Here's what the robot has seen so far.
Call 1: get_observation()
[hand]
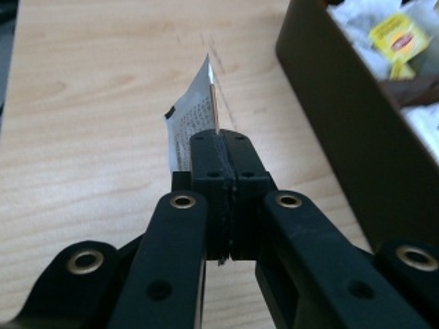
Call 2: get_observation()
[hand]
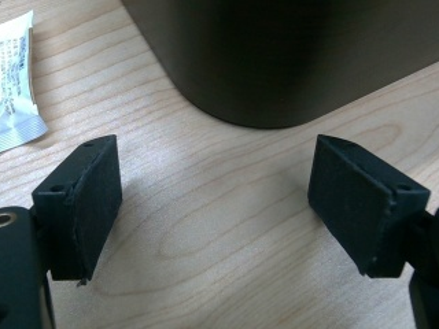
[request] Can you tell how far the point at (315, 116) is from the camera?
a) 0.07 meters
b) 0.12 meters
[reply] b)
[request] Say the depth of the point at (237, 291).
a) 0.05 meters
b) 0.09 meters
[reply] b)
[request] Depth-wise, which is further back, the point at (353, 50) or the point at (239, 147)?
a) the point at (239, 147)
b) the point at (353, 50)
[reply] a)
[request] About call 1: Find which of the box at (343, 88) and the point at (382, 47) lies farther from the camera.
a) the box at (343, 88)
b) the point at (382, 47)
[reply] b)
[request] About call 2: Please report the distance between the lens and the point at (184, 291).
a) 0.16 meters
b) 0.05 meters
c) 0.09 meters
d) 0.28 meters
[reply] c)
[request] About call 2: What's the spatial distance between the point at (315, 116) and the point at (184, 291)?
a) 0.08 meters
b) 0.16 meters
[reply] a)
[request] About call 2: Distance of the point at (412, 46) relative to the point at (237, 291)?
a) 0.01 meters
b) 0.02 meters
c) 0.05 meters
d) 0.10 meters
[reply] d)
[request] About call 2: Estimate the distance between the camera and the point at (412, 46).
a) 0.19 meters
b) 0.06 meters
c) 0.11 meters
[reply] c)
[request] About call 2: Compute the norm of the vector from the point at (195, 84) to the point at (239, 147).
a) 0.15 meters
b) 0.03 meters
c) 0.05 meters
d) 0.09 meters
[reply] b)
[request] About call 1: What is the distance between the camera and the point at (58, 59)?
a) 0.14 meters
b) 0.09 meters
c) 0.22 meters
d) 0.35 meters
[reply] c)
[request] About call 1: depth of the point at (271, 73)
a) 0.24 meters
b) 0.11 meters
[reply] a)
